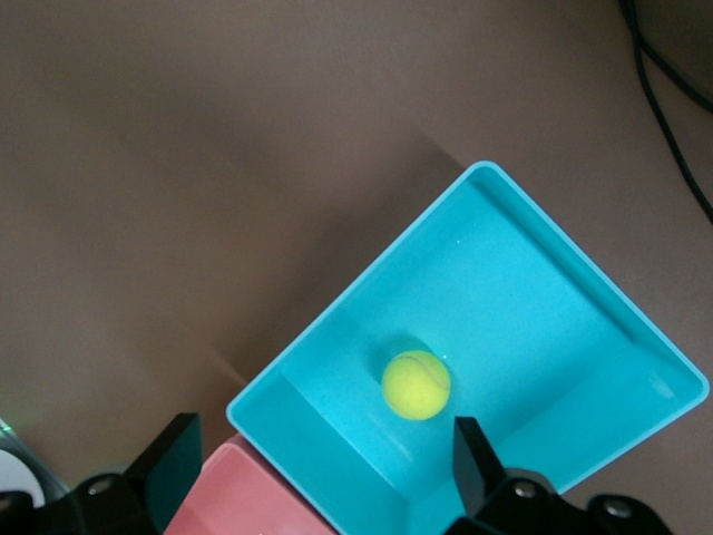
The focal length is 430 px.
1. What's the distance from my viewpoint to the surface at (138, 329)? Reply in plain English.
I'd estimate 0.516 m.
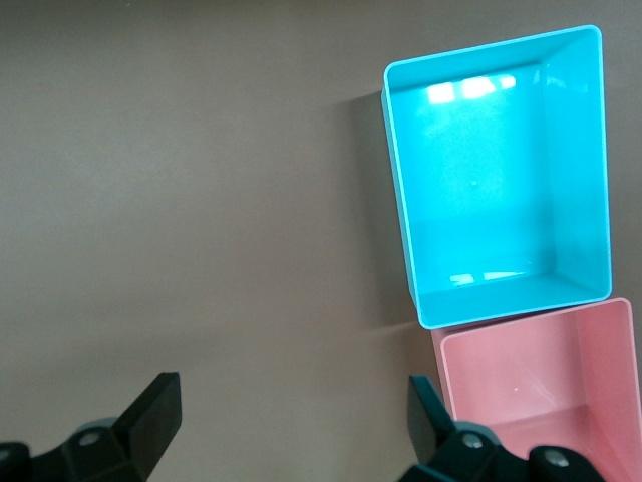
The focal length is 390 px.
2. What's the distance from my viewpoint to the surface at (242, 275)? Reply in plain English.
I'd estimate 0.578 m.
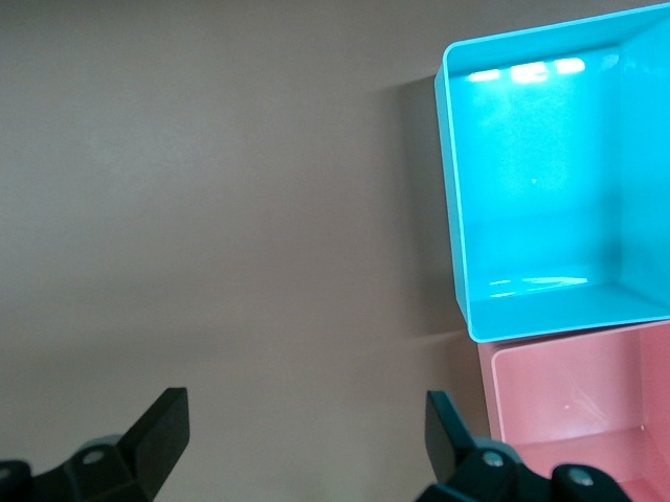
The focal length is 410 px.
3. What's the distance from my viewpoint to the surface at (419, 138)? Reply in plain English.
I'd estimate 0.507 m.
